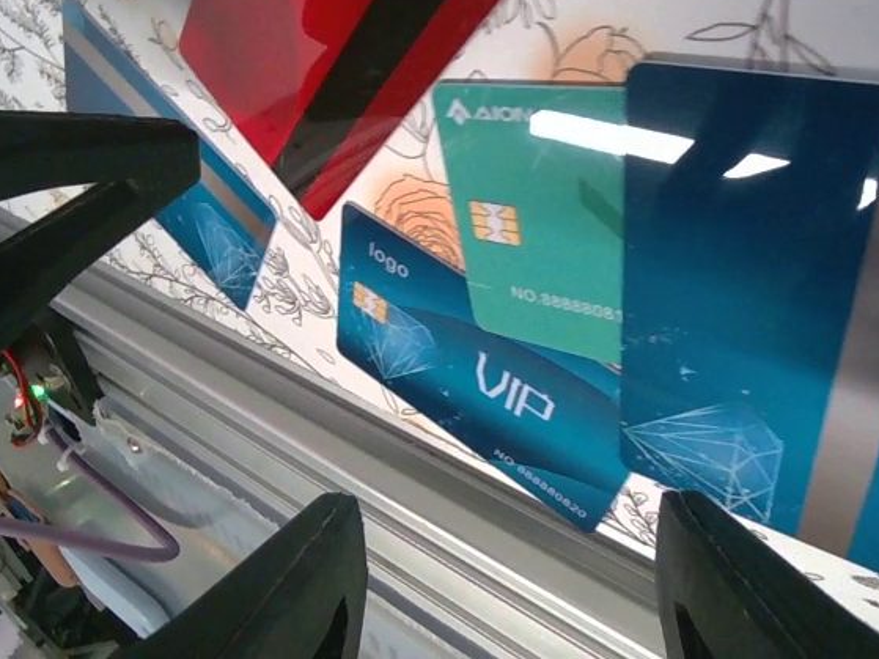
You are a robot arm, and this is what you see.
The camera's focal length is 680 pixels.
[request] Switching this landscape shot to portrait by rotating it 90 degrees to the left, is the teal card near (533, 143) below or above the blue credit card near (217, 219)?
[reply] Above.
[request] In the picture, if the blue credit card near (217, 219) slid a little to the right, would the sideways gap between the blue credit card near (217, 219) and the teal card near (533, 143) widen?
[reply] No.
